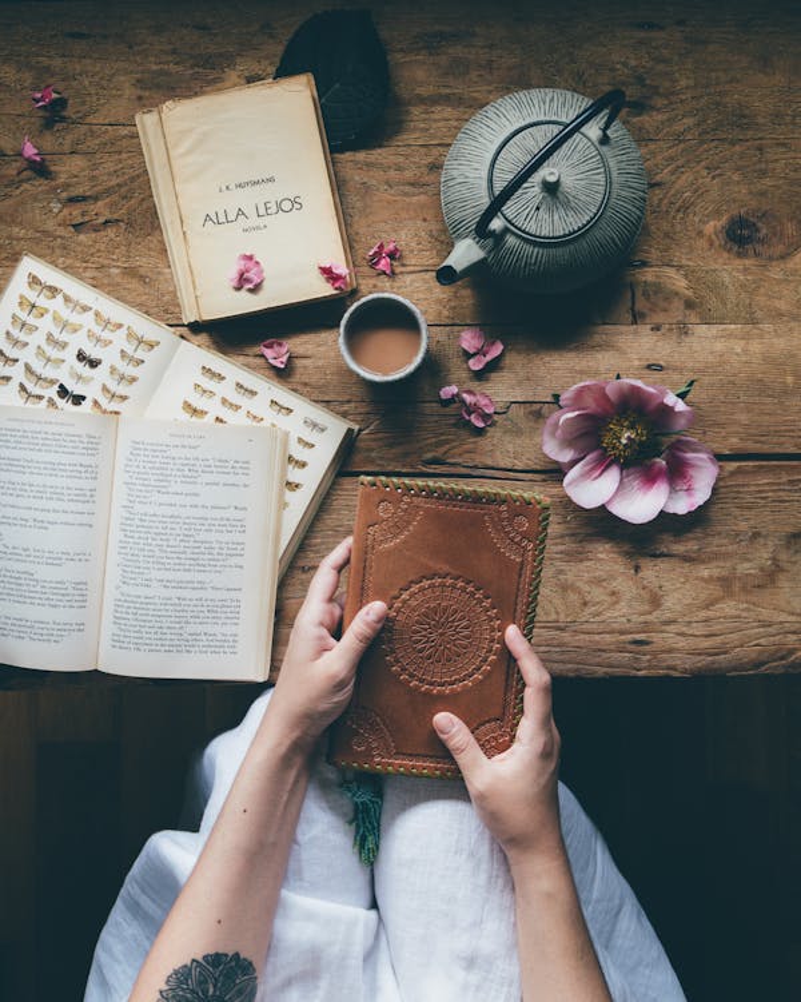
What is the real-world size of the book page @ 191,552 at its longest? Answer: 19.5 centimeters
What would you say the width of the brown leather notebook is? Answer: 13.5 centimeters
Give an estimate of the overall length of the brown leather notebook. Answer: 21.1 centimeters
